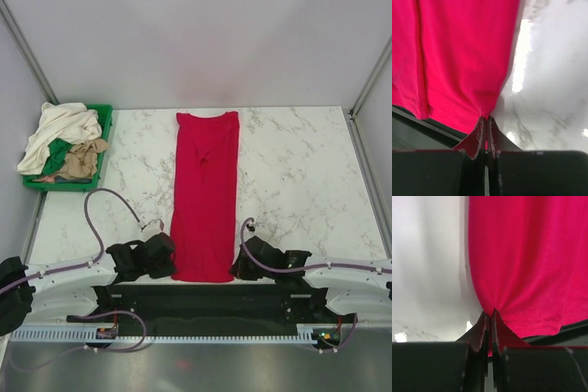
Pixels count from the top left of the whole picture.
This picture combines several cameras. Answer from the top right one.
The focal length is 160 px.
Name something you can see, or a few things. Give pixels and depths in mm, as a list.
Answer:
- red t-shirt (453, 52): 147 mm

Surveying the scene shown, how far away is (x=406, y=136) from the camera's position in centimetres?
25.4

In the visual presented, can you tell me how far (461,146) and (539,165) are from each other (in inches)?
2.22

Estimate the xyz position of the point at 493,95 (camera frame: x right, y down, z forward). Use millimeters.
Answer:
(3, -2, 143)

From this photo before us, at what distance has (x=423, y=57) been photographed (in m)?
0.17

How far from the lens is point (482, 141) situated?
0.09 m

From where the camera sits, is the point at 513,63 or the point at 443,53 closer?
the point at 513,63

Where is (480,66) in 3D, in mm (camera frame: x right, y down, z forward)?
(-8, -27, 137)

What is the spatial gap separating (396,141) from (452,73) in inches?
8.15

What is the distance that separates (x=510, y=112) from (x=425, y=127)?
0.14 meters

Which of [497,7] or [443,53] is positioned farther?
[443,53]

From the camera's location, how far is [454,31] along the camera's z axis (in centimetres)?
13.9

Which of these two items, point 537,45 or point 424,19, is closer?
point 537,45

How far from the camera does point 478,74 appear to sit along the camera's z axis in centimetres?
14.0

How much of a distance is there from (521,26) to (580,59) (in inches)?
1.81

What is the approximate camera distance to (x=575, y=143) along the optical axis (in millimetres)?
122

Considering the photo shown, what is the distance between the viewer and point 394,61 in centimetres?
19.3

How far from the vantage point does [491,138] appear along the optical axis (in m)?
0.09
